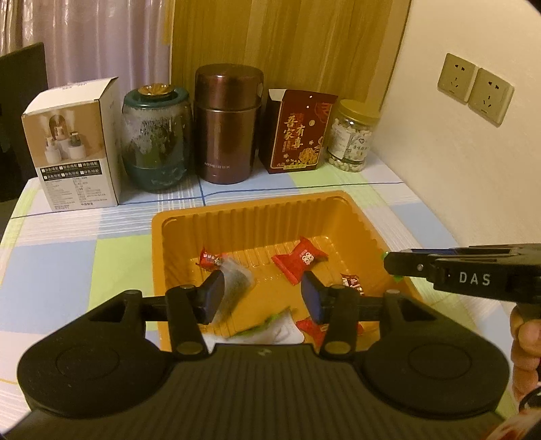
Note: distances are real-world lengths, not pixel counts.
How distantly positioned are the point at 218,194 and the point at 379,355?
38.8 centimetres

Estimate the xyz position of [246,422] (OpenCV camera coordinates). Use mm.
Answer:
(-3, 41, 37)

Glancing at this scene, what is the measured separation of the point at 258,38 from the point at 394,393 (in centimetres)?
48.5

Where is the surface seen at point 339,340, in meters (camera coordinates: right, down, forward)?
(0.022, 0.036, 0.064)

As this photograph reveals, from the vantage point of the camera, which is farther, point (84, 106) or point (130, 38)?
point (130, 38)

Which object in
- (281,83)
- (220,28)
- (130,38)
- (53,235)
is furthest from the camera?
(130,38)

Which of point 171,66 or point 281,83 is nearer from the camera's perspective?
point 171,66

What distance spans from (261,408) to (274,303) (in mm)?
256

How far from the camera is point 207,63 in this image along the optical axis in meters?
0.375

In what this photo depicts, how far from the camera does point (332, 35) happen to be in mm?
397

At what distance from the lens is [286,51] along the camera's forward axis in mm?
404

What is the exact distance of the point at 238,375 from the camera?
0.051 metres

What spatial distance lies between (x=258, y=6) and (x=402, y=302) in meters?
0.465

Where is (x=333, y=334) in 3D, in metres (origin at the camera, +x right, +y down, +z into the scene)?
(0.021, 0.036, 0.067)

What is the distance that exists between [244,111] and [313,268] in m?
0.253

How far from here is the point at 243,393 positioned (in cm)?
4.5

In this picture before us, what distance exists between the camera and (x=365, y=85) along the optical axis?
50.5cm

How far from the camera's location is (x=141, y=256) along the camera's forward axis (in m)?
0.305

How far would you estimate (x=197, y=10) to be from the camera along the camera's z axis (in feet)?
0.990

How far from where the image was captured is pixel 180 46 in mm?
339

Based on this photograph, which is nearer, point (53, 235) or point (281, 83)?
point (53, 235)

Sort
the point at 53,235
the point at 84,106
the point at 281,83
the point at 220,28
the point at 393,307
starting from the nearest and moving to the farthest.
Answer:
the point at 393,307 → the point at 84,106 → the point at 53,235 → the point at 220,28 → the point at 281,83

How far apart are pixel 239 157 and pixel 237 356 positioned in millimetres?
388
